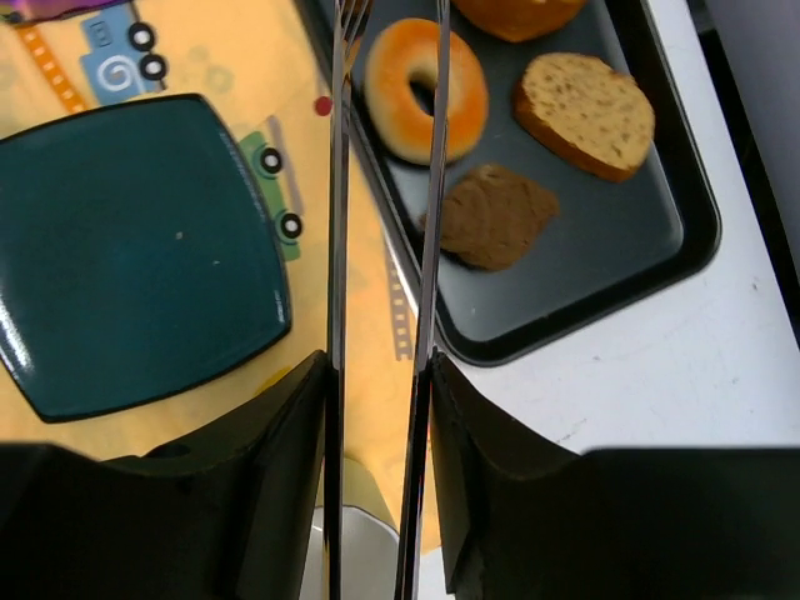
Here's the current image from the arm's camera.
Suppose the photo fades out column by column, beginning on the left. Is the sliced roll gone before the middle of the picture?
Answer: no
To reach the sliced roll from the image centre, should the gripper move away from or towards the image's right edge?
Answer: towards
